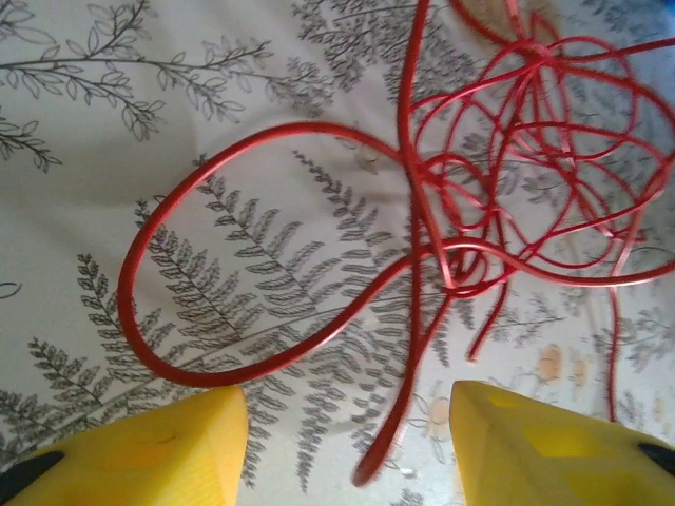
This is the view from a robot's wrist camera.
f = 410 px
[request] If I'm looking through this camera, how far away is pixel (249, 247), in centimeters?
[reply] 11.6
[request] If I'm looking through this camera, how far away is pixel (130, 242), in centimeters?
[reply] 10.0
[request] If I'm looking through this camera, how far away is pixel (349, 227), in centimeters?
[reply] 13.4
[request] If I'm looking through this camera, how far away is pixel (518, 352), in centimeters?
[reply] 18.1
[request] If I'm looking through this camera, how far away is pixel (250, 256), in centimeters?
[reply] 11.6
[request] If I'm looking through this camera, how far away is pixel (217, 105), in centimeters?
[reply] 11.2
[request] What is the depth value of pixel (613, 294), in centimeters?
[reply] 22.5
